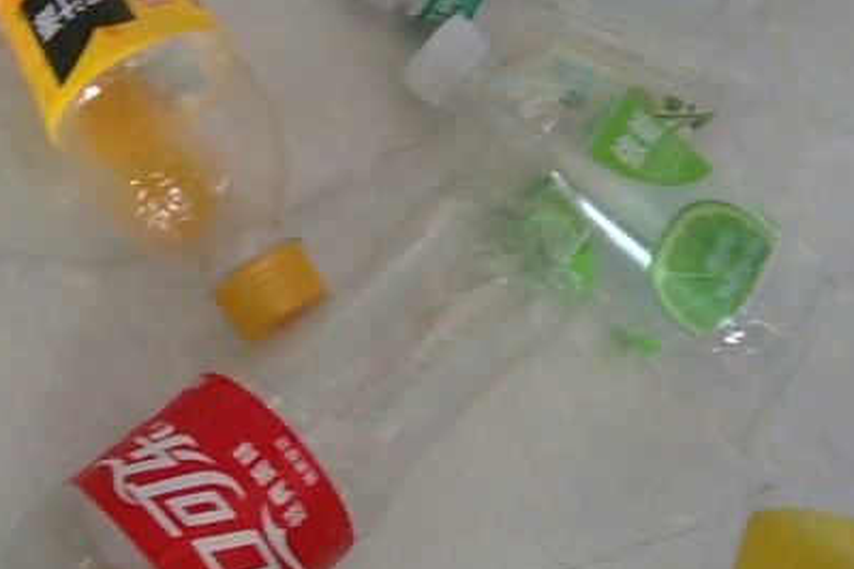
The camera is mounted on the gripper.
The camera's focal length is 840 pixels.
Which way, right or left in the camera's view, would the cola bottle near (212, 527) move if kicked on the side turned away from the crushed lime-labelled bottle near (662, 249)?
right

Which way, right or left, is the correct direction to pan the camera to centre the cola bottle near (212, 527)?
left

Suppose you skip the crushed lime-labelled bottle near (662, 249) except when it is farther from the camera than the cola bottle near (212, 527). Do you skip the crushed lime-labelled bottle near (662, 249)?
no

